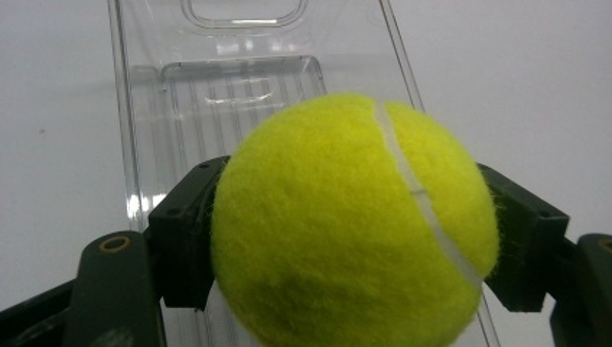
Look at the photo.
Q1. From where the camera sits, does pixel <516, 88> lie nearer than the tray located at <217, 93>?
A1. No

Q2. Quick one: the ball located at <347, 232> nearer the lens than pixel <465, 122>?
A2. Yes

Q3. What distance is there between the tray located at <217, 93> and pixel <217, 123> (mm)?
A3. Around 19 mm

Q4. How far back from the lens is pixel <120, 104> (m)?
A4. Around 0.169 m

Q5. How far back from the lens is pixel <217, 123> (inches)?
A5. Around 6.9 in

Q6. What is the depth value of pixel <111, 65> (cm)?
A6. Around 17.4 cm

